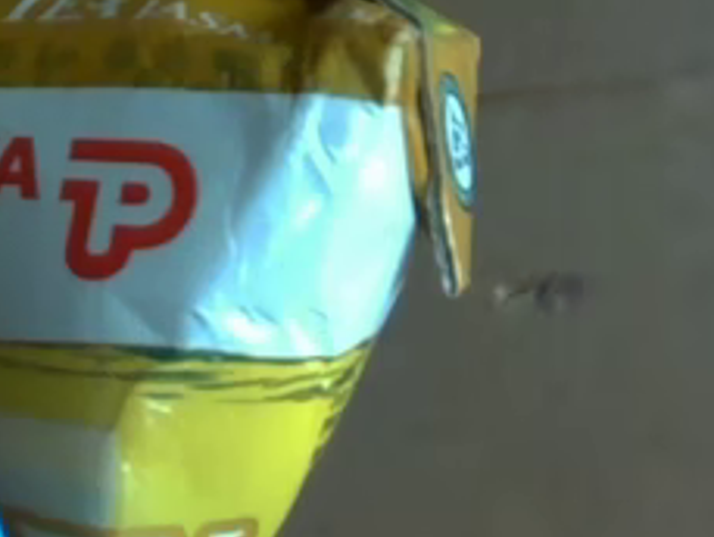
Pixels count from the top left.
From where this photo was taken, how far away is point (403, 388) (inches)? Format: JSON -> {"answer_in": 10.2}
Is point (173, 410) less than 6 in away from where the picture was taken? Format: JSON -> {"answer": true}
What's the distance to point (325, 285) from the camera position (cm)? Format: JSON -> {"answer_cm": 7.1}
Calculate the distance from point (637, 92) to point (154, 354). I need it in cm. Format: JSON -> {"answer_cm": 20.0}
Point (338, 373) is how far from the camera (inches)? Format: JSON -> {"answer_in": 2.9}
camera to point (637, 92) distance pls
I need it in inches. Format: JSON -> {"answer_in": 9.7}
